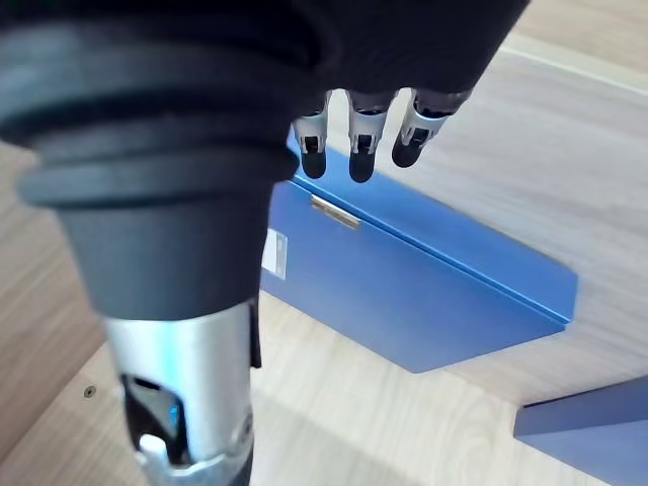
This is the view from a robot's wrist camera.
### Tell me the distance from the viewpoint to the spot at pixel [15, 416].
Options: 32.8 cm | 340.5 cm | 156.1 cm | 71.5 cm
32.8 cm

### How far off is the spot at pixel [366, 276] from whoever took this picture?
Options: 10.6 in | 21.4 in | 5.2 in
10.6 in

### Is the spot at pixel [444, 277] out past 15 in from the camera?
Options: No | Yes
No

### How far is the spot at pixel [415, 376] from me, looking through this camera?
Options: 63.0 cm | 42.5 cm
42.5 cm

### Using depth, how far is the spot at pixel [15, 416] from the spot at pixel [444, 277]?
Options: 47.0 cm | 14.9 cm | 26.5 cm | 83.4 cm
47.0 cm

